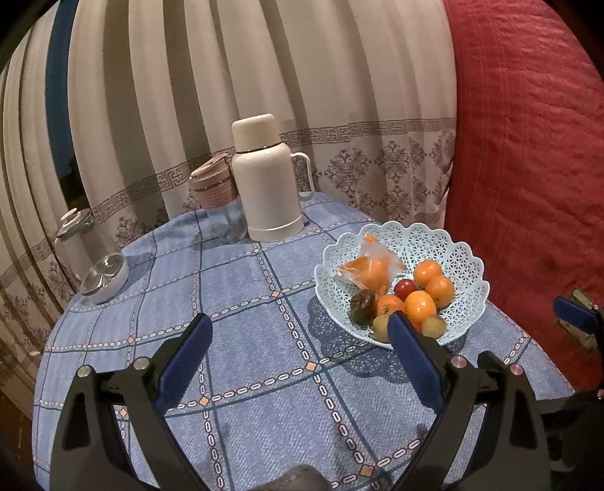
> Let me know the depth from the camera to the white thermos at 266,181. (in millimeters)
Approximately 410 mm
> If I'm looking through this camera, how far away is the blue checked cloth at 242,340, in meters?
Approximately 0.271 m
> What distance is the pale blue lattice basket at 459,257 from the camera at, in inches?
Approximately 10.4 in
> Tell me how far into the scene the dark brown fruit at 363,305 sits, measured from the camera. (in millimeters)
Approximately 233 mm
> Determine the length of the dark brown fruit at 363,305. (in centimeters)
Approximately 4.2 cm
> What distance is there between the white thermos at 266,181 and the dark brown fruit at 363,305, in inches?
Approximately 11.2 in
